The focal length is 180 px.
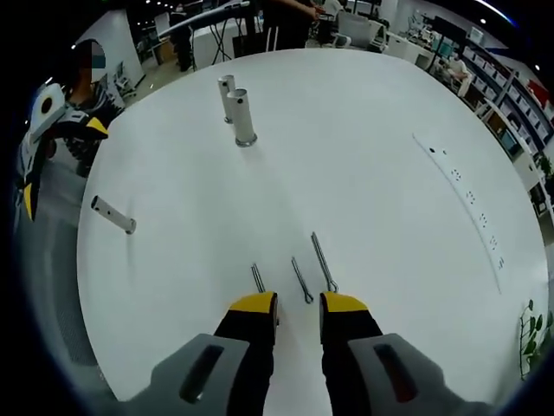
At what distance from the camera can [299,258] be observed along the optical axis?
0.460 feet

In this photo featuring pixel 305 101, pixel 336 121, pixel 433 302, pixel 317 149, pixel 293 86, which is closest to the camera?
pixel 433 302

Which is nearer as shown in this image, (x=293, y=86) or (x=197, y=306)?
(x=197, y=306)

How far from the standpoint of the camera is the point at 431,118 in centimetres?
24.7

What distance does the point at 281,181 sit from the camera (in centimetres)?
17.1

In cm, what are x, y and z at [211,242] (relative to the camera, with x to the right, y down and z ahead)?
(-6.6, 2.6, 14.5)

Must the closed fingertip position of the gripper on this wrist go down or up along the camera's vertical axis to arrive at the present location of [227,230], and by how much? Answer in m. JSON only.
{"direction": "up", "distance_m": 0.046}

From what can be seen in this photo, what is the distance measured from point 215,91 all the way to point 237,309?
0.336 metres

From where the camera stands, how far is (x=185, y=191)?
0.546 ft

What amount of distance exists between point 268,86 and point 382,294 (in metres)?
0.328

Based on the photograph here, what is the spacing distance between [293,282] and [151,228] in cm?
15.0

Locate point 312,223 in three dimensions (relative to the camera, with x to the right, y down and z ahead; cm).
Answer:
(2.0, 0.9, 15.3)

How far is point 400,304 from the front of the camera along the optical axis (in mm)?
121

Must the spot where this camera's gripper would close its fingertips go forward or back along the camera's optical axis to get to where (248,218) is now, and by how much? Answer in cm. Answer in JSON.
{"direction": "forward", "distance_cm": 2.9}

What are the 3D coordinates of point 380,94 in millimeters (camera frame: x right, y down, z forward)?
(172, -223, 263)

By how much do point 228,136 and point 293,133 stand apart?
3.11 inches

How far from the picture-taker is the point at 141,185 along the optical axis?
0.564 feet

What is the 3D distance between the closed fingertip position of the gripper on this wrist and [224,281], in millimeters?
56

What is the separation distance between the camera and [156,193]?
166 mm

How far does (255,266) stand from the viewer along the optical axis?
137mm

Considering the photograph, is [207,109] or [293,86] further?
[293,86]

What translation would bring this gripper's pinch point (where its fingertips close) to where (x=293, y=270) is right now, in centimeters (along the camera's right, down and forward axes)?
(-0.1, -1.7, 1.0)

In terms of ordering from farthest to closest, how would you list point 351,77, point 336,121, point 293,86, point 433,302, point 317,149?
point 351,77 → point 293,86 → point 336,121 → point 317,149 → point 433,302

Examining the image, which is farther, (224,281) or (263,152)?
(263,152)

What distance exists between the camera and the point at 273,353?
0.107m

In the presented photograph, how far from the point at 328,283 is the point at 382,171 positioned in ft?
0.431

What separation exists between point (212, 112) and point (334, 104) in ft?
0.595
